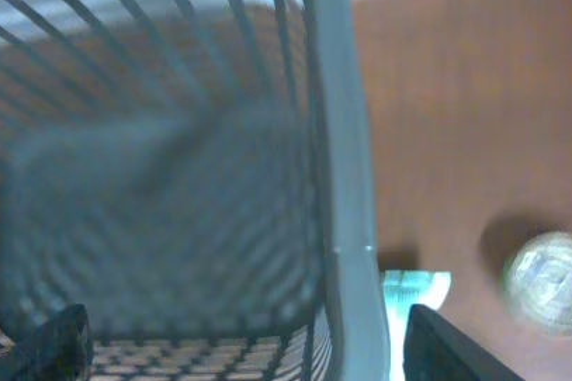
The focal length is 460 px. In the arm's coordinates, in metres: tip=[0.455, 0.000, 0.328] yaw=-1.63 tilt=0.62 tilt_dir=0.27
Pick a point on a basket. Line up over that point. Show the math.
Basket: at (85, 103)
Going straight down, the gripper lands at: (336, 252)
Gap right in the image ≈ -0.235 m
Gap up in the image ≈ 0.140 m
Image right, in the arm's axes = (cos(yaw), sin(yaw)) = (cos(-1.63), sin(-1.63)) = (-0.059, -0.998)
Image up, in the arm's axes = (-sin(yaw), cos(yaw)) = (0.998, -0.059)
Move = gap right × image right + gap up × image up = -0.235 × (-0.059, -0.998) + 0.140 × (0.998, -0.059) = (0.154, 0.226) m
Goal = tip + move = (0.455, 0.000) + (0.154, 0.226) = (0.609, 0.226) m
Length of the move = √(0.154² + 0.226²) = 0.273 m
Lined up before the move (within 0.02 m)? 0.273 ≥ 0.02, so no
